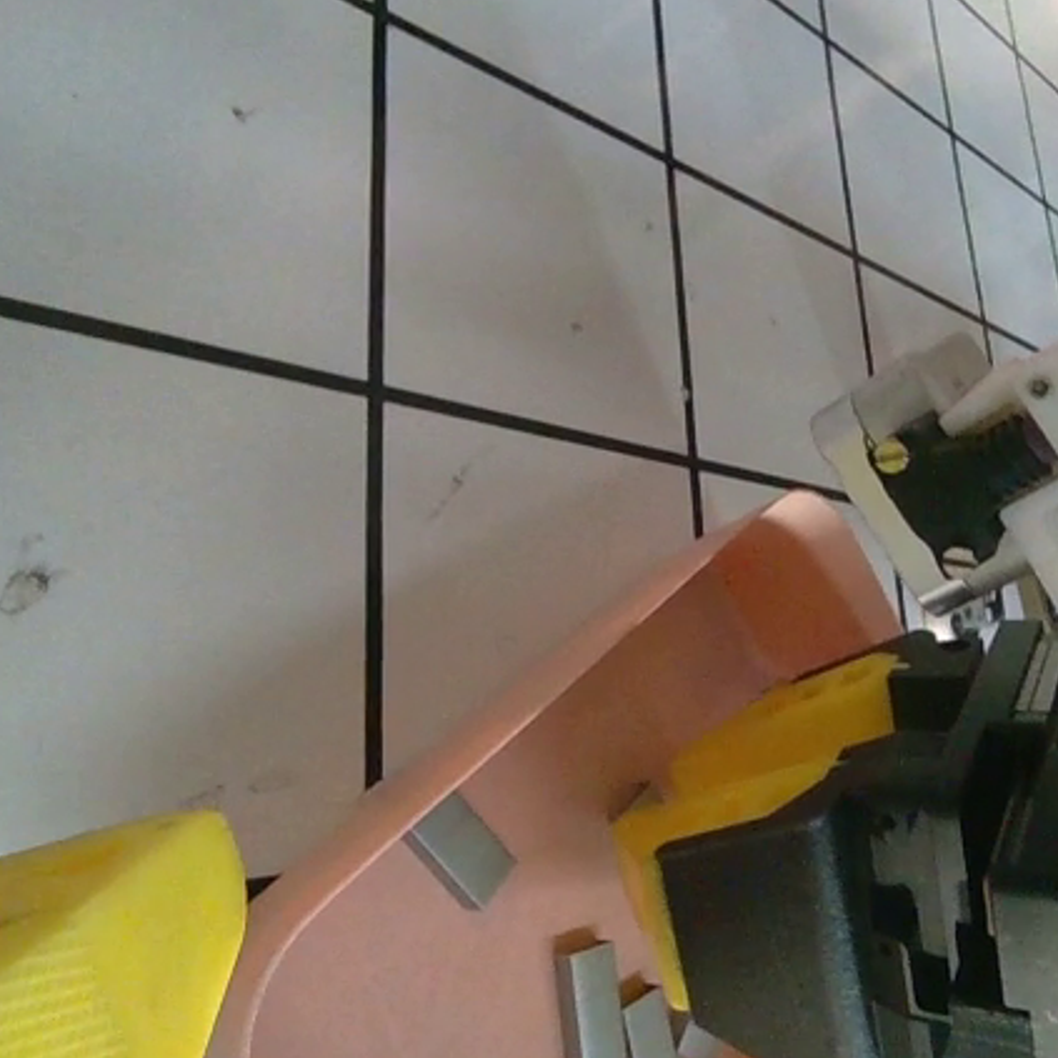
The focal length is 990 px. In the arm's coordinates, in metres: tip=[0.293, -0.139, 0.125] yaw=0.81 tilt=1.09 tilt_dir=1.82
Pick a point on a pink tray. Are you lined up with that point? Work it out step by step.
Pink tray: at (373, 989)
Where the gripper would land if it went straight down: (320, 876)
Gap right in the image ≈ 0.033 m
Gap up in the image ≈ -0.018 m
Image right, in the arm's axes = (cos(yaw), sin(yaw)) = (cos(0.81), sin(0.81)) = (0.689, 0.724)
Image up, in the arm's axes = (-sin(yaw), cos(yaw)) = (-0.724, 0.689)
Move = gap right · image right + gap up · image up = 0.033 · (0.689, 0.724) + (-0.018) · (-0.724, 0.689) = (0.036, 0.011) m
Target = tip + move = (0.293, -0.139) + (0.036, 0.011) = (0.329, -0.128) m
Length of the move = √(0.036² + 0.011²) = 0.038 m
Lined up (within 0.02 m)? 0.038 ≥ 0.02, so no
